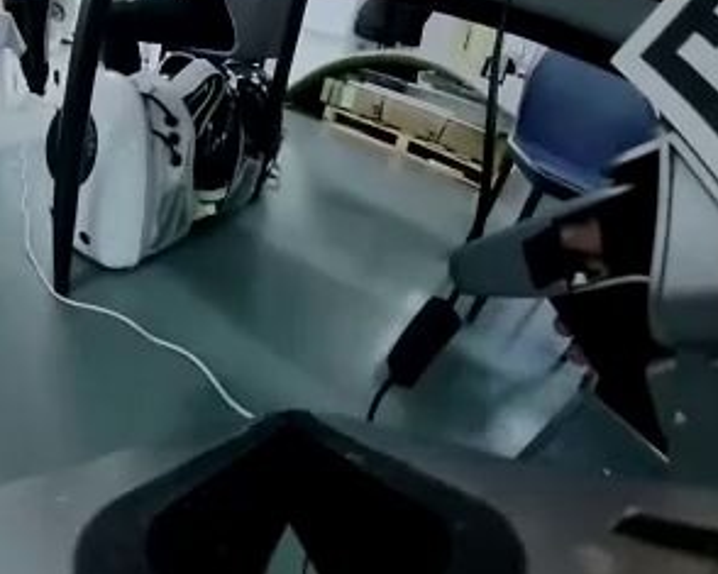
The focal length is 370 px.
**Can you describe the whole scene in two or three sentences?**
The view looks past dark gripper parts at a smooth grey-green floor, with a white cable running across it and a black cord with a thick block hanging nearby. A white and black backpack stands on the left by a dark leg of some furniture. Further back there is a blue chair and a wooden pallet with flat items stacked on it.

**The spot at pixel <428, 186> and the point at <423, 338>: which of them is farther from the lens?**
the spot at pixel <428, 186>

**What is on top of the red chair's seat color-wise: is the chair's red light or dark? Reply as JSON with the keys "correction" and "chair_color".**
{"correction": "The chair is not red.", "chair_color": "dark blue"}

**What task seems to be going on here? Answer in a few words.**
Unclear; no object is visibly being handled.

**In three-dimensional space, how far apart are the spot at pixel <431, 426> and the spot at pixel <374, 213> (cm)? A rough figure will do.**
84 cm

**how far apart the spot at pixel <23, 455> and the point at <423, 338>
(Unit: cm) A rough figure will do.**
57 cm

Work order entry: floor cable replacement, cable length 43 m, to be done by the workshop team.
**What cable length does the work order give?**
The work order gives a cable length of 43 m.

